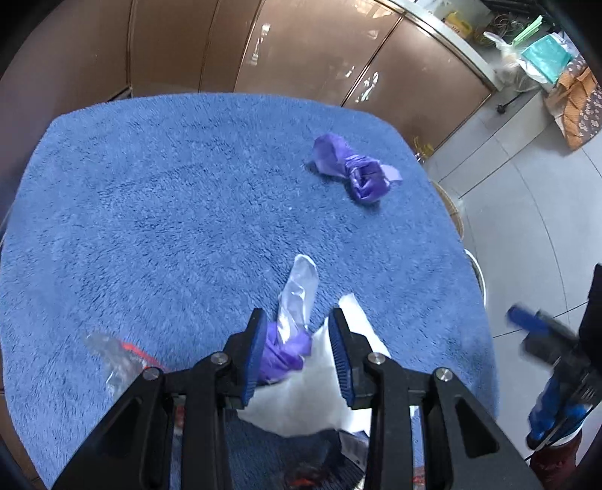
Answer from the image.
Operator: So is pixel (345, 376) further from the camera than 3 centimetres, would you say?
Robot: Yep.
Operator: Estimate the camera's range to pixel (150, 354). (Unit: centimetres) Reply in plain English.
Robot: From the lens, pixel (150, 354) is about 11.8 centimetres away.
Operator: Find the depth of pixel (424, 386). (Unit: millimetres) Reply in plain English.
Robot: The camera sees pixel (424, 386) at a depth of 65 millimetres.
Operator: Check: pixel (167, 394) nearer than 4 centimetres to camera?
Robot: Nope.
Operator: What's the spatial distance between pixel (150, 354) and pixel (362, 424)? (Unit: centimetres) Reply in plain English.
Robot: Straight-line distance, pixel (150, 354) to pixel (362, 424): 15.6 centimetres.
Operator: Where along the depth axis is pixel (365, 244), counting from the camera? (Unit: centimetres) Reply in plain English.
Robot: The camera sees pixel (365, 244) at a depth of 21.9 centimetres.
